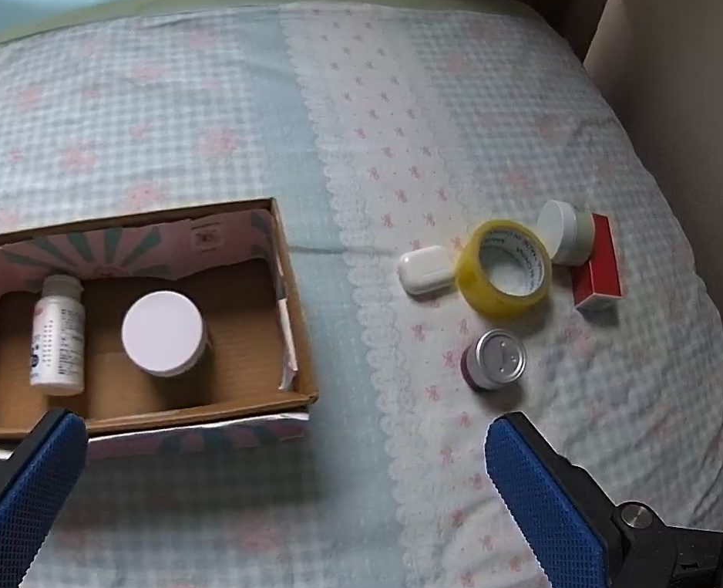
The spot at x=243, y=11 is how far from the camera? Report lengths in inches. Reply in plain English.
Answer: The z-distance from the camera to the spot at x=243, y=11 is 23.4 inches.
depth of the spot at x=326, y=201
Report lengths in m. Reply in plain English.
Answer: The camera sees the spot at x=326, y=201 at a depth of 0.492 meters.
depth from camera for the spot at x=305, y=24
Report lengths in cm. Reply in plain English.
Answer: The z-distance from the camera to the spot at x=305, y=24 is 60.1 centimeters.
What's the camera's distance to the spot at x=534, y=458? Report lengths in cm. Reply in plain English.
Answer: The z-distance from the camera to the spot at x=534, y=458 is 9.6 centimeters.
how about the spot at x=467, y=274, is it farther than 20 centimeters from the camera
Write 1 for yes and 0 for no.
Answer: 1
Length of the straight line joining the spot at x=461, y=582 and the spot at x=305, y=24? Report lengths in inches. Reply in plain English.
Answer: Going straight from the spot at x=461, y=582 to the spot at x=305, y=24 covers 27.8 inches.
